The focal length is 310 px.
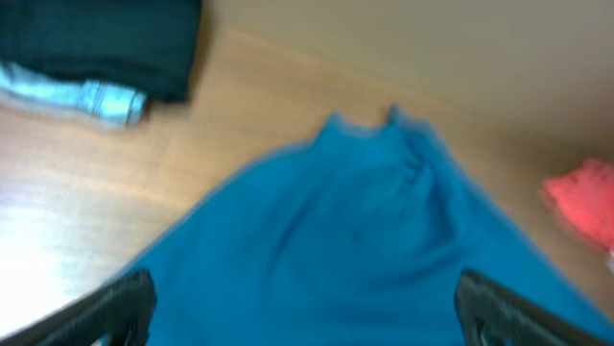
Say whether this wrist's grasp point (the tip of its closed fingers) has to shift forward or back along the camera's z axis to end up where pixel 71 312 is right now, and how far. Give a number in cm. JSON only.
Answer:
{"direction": "back", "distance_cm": 3.0}

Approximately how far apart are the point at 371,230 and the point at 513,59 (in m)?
0.45

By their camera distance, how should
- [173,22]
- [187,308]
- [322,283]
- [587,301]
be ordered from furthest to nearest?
[587,301]
[173,22]
[322,283]
[187,308]

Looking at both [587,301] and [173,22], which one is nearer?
[173,22]

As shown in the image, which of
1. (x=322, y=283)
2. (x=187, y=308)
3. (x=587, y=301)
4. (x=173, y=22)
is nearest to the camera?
(x=187, y=308)

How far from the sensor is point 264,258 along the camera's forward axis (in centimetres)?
38.5

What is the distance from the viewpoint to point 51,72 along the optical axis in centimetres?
36.8

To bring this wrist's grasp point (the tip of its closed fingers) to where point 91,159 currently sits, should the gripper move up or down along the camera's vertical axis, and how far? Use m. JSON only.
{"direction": "up", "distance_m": 0.052}

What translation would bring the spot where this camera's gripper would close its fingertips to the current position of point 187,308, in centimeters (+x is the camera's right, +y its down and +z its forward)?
(-12.6, 10.9, 23.2)

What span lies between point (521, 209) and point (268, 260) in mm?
540

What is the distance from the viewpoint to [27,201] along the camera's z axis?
0.33 metres

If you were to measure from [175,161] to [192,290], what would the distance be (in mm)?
170

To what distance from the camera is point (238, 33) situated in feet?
1.90

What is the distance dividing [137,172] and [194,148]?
79 millimetres

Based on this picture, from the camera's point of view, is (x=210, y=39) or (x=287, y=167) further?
(x=210, y=39)

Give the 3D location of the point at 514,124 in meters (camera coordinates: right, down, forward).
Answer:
(0.502, -0.119, 0.748)

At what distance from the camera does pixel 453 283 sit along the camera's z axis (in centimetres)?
46.5

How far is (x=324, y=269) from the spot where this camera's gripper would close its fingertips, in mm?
324

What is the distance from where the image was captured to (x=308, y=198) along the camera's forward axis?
0.46m

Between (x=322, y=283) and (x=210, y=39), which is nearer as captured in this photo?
(x=322, y=283)

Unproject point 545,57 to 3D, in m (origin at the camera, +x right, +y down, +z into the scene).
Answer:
(0.453, -0.222, 0.587)

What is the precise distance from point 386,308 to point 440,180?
26.7cm

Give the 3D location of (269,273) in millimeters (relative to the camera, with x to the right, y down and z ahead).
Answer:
(-47, 121, 377)

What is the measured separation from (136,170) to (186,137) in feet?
0.27

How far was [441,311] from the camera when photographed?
0.43m

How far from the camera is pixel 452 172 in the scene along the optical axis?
0.58 metres

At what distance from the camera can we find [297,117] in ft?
1.77
